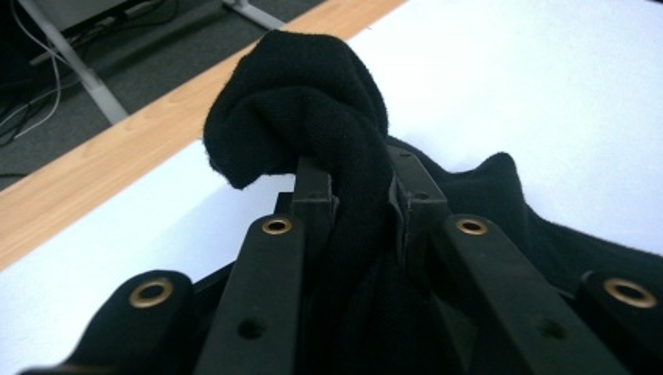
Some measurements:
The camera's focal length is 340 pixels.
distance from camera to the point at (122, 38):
1.59 m
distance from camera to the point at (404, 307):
0.08 m
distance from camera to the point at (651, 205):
0.21 m
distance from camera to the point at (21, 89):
1.43 m
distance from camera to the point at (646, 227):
0.20 m
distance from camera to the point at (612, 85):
0.27 m
